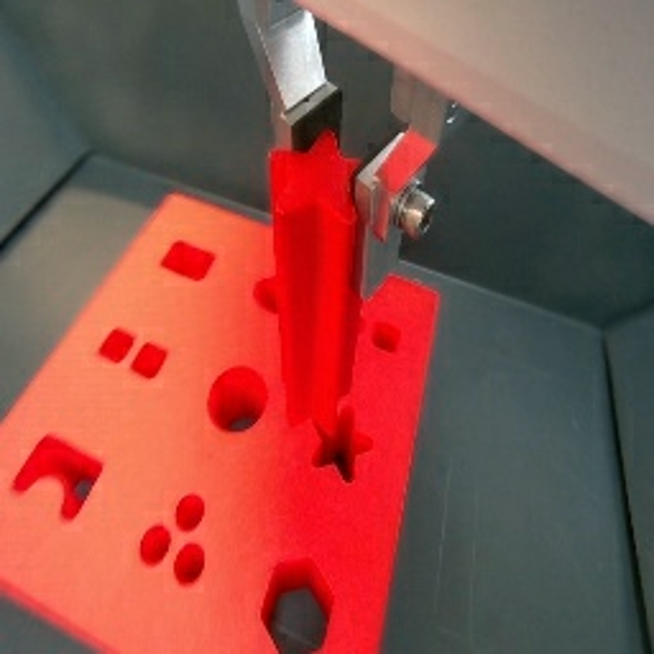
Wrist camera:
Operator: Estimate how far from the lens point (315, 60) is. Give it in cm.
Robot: The distance from the camera to point (315, 60) comes out to 13.0 cm.
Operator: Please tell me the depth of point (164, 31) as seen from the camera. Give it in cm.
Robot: Looking through the camera, point (164, 31) is about 33.1 cm away.
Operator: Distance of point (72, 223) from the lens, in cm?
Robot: From the look of it, point (72, 223) is 37.7 cm from the camera.
